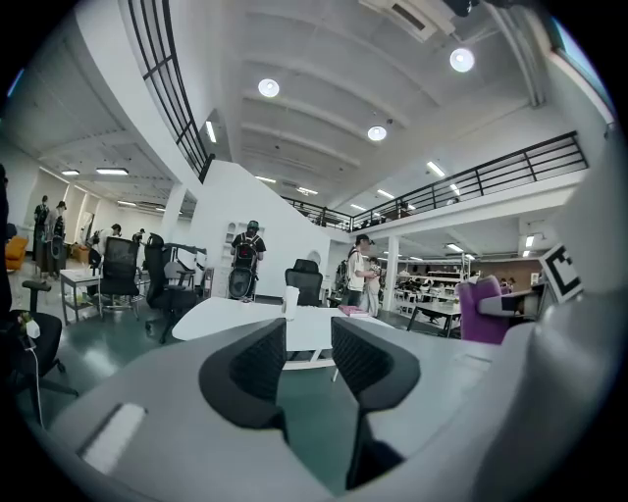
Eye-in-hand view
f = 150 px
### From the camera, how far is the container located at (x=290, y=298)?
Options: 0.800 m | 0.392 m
0.800 m

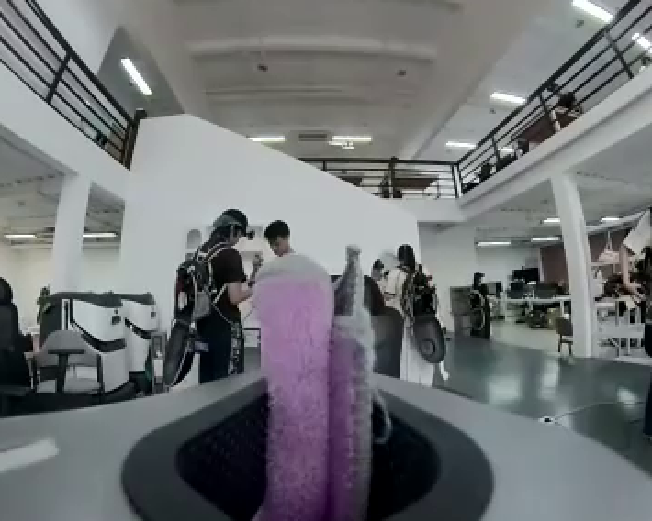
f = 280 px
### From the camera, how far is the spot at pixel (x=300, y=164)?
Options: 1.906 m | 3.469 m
3.469 m

